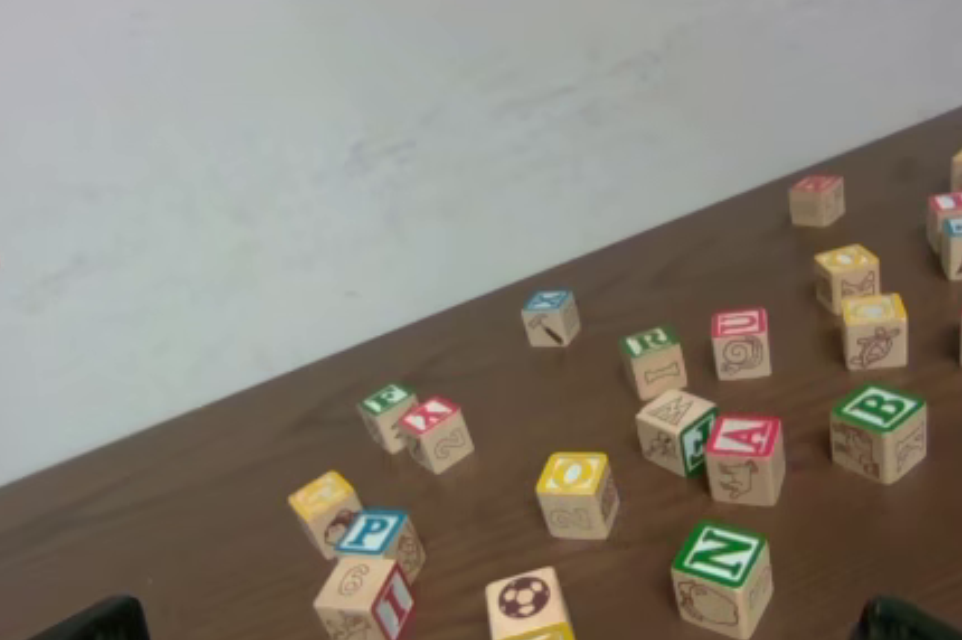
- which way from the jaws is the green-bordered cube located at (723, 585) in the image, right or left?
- Right
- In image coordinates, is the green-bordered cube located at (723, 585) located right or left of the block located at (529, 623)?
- Right
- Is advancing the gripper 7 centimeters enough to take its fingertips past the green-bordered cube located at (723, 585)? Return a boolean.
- False
